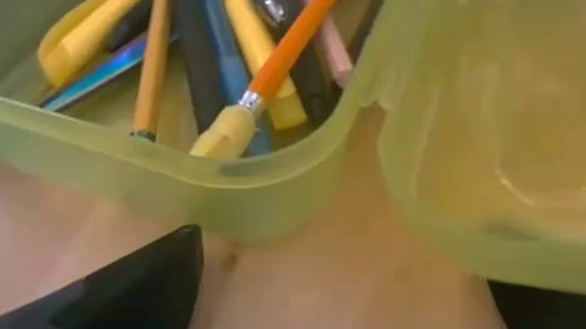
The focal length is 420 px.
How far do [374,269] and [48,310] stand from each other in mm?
70

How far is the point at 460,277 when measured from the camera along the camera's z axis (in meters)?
0.100

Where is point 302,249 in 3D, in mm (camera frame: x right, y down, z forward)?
(2, 22, 109)

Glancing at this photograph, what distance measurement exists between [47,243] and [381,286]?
3.60 inches

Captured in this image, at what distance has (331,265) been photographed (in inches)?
4.13

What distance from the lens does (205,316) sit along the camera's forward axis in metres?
0.099

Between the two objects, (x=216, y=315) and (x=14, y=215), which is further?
(x=14, y=215)

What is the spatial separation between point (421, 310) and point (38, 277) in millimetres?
98

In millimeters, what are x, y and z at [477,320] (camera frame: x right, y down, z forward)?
(42, 36, 93)

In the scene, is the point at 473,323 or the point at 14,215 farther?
the point at 14,215

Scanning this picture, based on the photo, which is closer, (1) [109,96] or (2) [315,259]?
(2) [315,259]

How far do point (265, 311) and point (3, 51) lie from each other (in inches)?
5.76

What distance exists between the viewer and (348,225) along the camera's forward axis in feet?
0.368

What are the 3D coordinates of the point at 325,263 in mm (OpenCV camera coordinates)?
(8, 25, 106)

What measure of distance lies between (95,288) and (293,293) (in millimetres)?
46

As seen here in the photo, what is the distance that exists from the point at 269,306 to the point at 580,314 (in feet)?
0.210

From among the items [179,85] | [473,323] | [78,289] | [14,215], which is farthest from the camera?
[179,85]

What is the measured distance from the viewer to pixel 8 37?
0.165m

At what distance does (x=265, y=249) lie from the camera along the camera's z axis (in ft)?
0.360

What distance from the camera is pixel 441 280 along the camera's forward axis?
100mm

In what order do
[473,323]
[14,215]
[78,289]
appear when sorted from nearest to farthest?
[78,289] → [473,323] → [14,215]

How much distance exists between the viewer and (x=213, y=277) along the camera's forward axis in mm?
105

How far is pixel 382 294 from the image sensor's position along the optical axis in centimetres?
9.9
